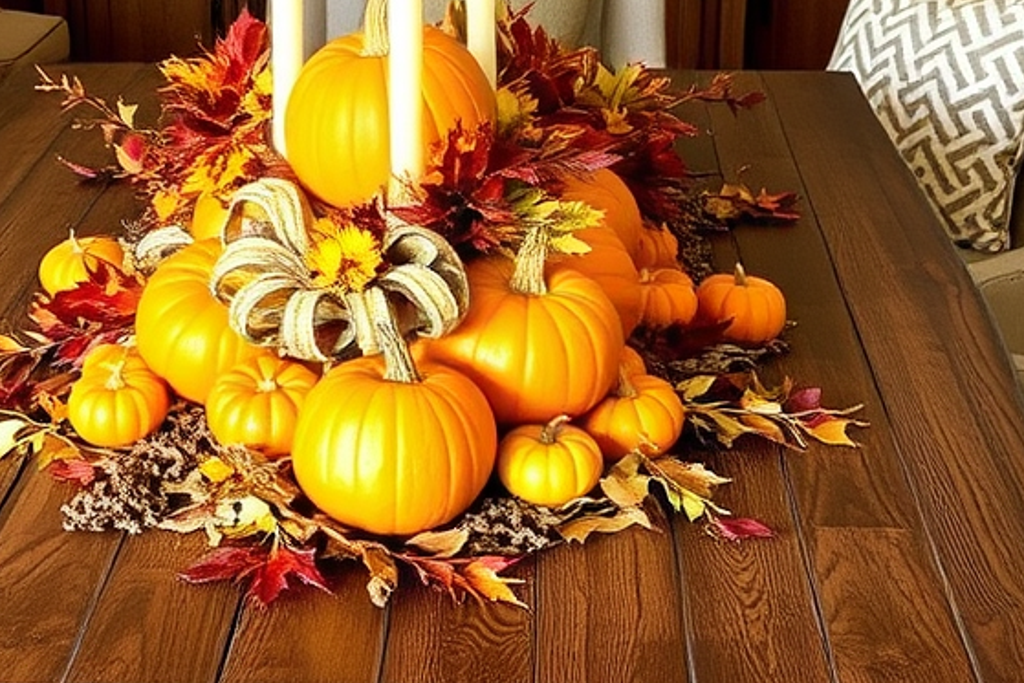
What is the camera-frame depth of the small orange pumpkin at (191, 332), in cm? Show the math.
Opposite edges: (195, 240), (195, 402)
True size across the view ≈ 12.7 cm
Size in pixels = 402 − 240 = 162 px
Focal length ≈ 2240 px
Depth = focal length × true size ÷ size in pixels = 2240 × 12.7 ÷ 162 = 175.6 cm
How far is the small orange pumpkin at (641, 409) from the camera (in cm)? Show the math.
Opposite edges: (657, 375), (610, 459)
True size across the view ≈ 7.5 cm
Size in pixels = √((657 − 610)² + (459 − 375)²) = 96 px
Depth = focal length × true size ÷ size in pixels = 2240 × 7.5 ÷ 96 = 175.0 cm
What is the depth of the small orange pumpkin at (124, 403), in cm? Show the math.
Opposite edges: (116, 343), (116, 450)
True size across the view ≈ 8.5 cm
Size in pixels = 450 − 343 = 107 px
Depth = focal length × true size ÷ size in pixels = 2240 × 8.5 ÷ 107 = 177.9 cm
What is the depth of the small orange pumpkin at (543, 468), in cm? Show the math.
Opposite edges: (496, 462), (604, 462)
True size across the view ≈ 8.0 cm
Size in pixels = 604 − 496 = 108 px
Depth = focal length × true size ÷ size in pixels = 2240 × 8.0 ÷ 108 = 165.9 cm
